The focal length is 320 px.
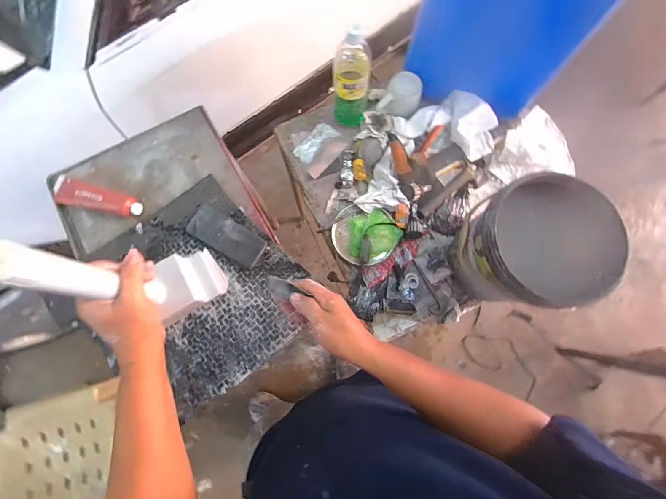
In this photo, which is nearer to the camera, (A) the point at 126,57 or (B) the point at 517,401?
(B) the point at 517,401

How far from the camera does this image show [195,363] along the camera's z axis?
0.533 m

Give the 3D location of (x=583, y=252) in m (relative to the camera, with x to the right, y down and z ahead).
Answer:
(0.420, 0.005, 0.538)

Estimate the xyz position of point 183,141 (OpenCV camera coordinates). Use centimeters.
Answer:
(-30.0, -21.6, 64.2)

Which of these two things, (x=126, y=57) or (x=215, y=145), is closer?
(x=215, y=145)

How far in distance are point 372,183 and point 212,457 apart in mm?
1330

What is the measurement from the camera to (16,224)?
82.2 cm

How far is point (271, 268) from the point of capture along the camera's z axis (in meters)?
0.571

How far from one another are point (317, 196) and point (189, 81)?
0.546 meters

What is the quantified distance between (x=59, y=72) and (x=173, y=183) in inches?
17.28

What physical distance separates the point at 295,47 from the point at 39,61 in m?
0.702

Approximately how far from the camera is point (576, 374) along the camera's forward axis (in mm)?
1295

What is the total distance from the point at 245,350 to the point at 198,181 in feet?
1.081

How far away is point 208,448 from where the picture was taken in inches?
53.01

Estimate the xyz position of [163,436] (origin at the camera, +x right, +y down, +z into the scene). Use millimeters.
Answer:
(-192, 211, 363)

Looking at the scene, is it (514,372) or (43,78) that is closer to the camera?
(43,78)

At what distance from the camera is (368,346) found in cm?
41.4

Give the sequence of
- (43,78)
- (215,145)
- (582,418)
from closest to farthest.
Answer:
(215,145) < (43,78) < (582,418)

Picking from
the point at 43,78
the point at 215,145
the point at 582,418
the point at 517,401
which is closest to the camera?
the point at 517,401

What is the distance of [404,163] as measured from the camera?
73.3cm

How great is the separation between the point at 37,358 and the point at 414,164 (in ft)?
5.562

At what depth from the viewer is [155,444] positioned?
0.355 metres

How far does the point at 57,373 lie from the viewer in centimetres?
138.9
